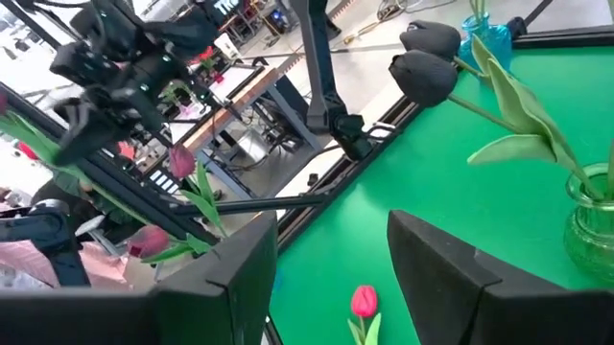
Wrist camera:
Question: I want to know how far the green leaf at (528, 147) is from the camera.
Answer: 21.5 centimetres

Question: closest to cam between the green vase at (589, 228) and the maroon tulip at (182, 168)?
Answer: the green vase

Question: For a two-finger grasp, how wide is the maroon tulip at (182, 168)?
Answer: 3.3 centimetres

